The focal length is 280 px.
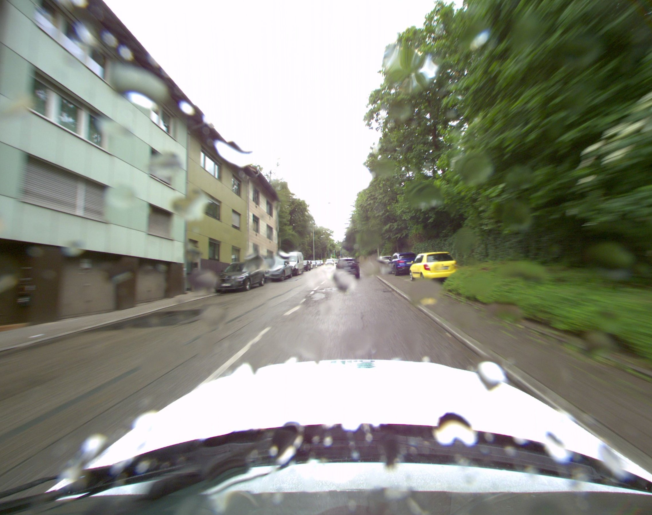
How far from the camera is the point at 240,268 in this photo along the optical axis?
1541cm

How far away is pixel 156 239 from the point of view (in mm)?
13416

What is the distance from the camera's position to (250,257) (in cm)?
2511

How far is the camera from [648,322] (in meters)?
2.97

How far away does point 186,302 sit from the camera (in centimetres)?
1238

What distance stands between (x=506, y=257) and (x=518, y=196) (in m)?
4.53

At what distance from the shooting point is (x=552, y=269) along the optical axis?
263 inches

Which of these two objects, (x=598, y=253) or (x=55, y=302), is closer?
(x=598, y=253)

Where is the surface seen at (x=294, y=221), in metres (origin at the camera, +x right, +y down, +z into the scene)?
(-8.04, -9.35, 74.34)

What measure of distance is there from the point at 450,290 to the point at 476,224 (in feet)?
16.9

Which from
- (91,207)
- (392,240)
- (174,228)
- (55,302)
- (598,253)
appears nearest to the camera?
(598,253)

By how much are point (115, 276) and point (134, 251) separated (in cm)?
116

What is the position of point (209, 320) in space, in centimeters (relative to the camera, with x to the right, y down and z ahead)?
(-300, 163, 753)

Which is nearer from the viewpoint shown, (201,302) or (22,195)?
(22,195)

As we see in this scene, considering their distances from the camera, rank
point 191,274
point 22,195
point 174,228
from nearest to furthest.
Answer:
1. point 22,195
2. point 174,228
3. point 191,274

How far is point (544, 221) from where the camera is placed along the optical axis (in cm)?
649

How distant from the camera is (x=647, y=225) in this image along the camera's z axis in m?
3.24

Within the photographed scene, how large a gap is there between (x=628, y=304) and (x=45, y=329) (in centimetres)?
1192

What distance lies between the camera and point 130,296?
468 inches

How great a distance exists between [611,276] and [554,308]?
2384 mm

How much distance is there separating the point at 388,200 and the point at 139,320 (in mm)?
26578

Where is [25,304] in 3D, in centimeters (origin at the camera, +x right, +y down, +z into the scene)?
(-833, 129, 851)

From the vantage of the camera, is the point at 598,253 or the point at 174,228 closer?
the point at 598,253
